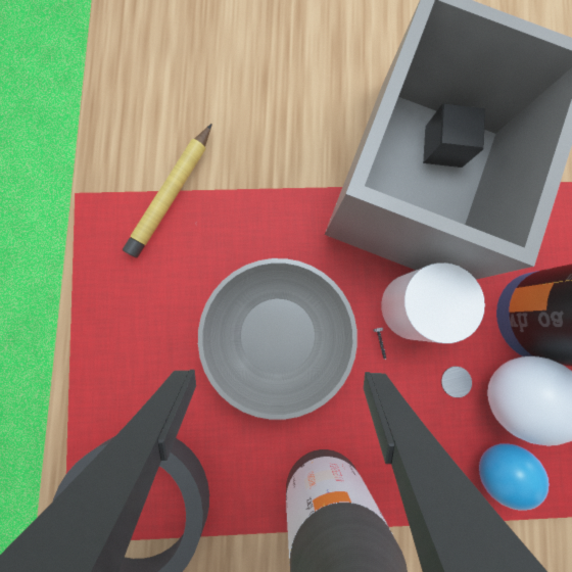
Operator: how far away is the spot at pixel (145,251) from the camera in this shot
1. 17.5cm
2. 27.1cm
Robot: 2.
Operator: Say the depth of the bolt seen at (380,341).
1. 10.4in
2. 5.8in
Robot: 1.
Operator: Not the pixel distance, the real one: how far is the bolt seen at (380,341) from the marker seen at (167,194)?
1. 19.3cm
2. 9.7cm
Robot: 1.
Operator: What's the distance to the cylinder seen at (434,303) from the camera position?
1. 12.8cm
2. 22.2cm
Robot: 2.
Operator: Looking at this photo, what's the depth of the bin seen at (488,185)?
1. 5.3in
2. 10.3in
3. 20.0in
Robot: 2.
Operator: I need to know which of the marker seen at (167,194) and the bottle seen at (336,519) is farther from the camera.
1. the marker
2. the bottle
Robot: 1.
